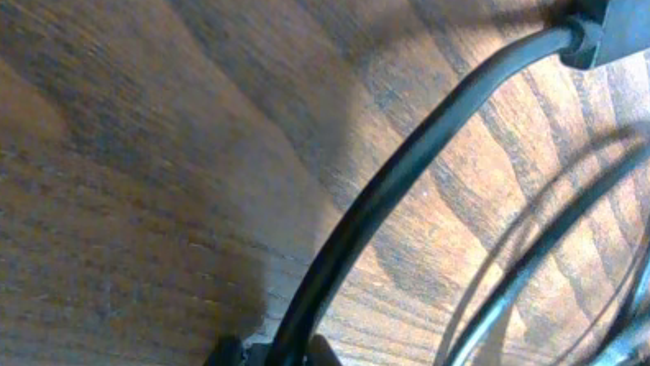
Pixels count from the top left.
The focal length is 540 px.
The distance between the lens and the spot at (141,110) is 2.5 inches.
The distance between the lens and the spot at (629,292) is 8.8 inches.
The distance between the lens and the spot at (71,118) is 2.3 inches.
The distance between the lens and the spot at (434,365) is 5.8 inches.
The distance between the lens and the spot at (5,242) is 2.4 inches.
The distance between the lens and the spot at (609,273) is 7.9 inches.
